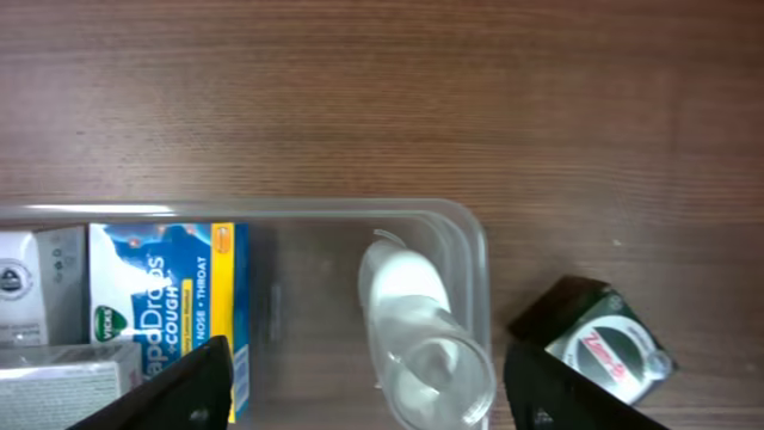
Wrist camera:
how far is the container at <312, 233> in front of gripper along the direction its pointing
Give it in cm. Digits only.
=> 14.9
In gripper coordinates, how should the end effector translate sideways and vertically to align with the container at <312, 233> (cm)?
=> left: 4.3; down: 4.4
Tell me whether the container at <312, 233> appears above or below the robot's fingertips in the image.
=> above
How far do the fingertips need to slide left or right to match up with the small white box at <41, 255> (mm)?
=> left: 179
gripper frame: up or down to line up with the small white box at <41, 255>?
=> down
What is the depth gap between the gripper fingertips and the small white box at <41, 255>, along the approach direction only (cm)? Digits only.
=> 10.2
